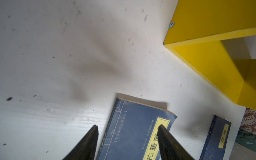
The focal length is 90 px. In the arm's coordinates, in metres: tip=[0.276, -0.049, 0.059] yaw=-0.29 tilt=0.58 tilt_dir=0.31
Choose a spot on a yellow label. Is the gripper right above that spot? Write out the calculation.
Yellow label: pixel (154, 141)
Going straight down, the gripper lands at: (110, 108)
Error right in the picture: about 0.082 m
Error up in the picture: about -0.078 m
Picture right, in the arm's axes = (cos(yaw), sin(yaw)) = (cos(-0.29), sin(-0.29)) = (0.958, -0.286)
Picture up, in the arm's axes = (-sin(yaw), cos(yaw)) = (0.286, 0.958)
Move = error right * picture right + error up * picture up = 0.082 * (0.958, -0.286) + (-0.078) * (0.286, 0.958) = (0.056, -0.098) m
New position = tip + move = (0.276, -0.049) + (0.056, -0.098) = (0.332, -0.147) m
Length of the move = sqrt(0.056^2 + (-0.098)^2) = 0.113 m
Lined up (within 0.02 m)? 0.113 >= 0.02, so no
